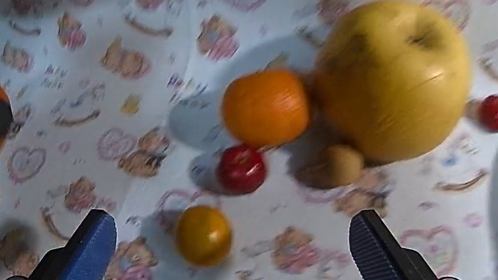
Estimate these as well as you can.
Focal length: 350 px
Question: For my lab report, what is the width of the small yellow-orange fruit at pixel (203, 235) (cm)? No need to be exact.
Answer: Roughly 3 centimeters

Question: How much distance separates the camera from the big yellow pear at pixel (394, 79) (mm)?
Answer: Roughly 144 millimeters

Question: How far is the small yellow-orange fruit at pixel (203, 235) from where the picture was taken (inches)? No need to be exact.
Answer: Roughly 6 inches

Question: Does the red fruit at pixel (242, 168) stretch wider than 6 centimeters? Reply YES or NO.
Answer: NO

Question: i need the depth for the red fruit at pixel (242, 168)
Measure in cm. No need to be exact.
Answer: Roughly 18 centimeters

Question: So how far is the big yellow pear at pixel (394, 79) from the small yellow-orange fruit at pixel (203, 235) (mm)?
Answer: Roughly 111 millimeters

